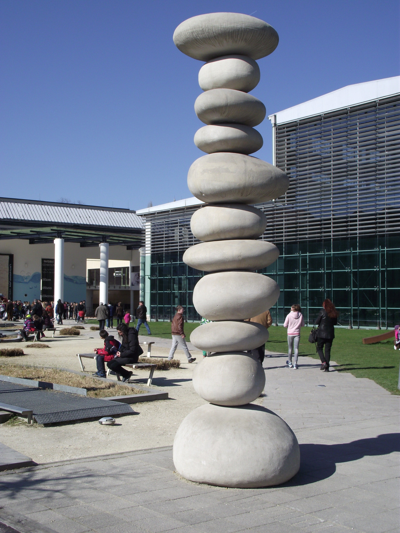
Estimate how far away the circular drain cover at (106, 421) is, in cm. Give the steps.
Opposite edges: (98, 420), (115, 420)
Real size ≈ 23.8 cm
Size in pixels = 115 - 98 = 17 px
Focal length ≈ 540 px
Depth = focal length * real size / size in pixels = 540 * 23.8 / 17 = 756.0 cm
